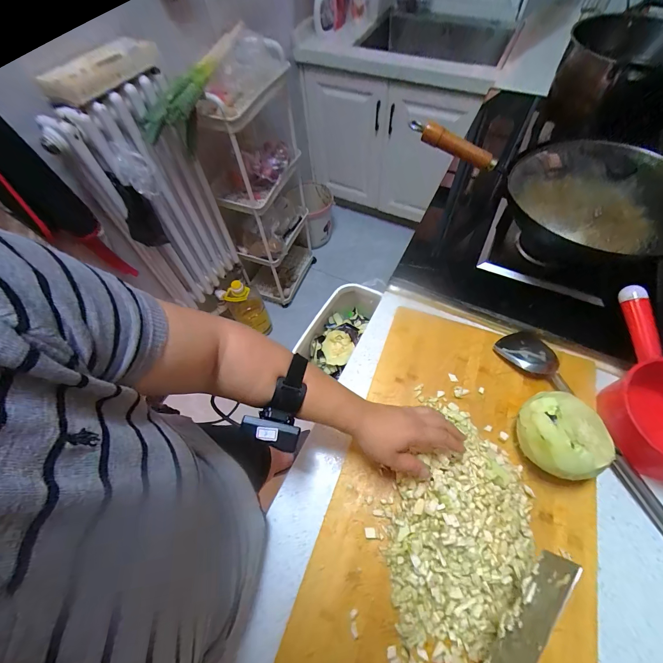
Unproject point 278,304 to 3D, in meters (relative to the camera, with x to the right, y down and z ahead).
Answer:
(-0.291, -0.146, 1.701)

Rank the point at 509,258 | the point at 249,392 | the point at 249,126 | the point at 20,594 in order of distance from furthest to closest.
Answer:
the point at 249,126
the point at 509,258
the point at 249,392
the point at 20,594

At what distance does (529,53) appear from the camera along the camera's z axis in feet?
3.635

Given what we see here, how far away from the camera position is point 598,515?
1.477 ft

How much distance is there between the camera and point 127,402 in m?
0.236

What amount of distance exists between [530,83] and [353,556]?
1621mm

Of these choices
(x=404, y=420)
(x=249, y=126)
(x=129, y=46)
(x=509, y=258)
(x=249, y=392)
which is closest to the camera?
(x=249, y=392)

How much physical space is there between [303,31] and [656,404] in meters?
1.590

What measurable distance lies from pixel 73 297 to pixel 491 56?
1.811 m

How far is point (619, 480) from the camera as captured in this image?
18.31 inches

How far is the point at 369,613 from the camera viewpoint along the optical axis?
0.393 m

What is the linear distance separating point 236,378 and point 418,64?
135.4 centimetres

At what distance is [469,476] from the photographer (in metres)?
0.426

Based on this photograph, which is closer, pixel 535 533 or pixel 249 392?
pixel 249 392

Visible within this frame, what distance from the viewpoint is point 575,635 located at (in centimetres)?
37.6

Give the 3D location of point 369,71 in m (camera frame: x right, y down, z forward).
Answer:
(0.154, -1.047, 1.252)

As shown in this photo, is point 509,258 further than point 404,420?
Yes

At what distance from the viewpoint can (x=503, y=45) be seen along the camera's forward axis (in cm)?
126.4

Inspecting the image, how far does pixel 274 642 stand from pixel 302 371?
34.6cm

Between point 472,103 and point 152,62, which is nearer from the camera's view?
point 152,62

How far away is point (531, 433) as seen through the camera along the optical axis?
422 mm

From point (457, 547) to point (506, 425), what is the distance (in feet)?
0.663

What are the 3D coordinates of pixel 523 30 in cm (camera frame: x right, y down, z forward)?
(71.2, -111.8, 115.4)
